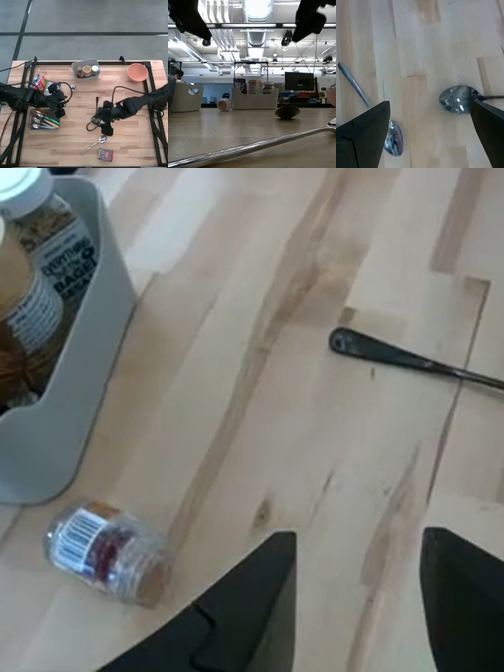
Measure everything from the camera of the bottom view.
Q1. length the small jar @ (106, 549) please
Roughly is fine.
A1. Approx. 6 cm.

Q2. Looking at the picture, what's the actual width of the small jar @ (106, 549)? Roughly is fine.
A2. Approx. 4 cm.

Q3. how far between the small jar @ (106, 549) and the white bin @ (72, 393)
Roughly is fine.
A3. Approx. 10 cm.

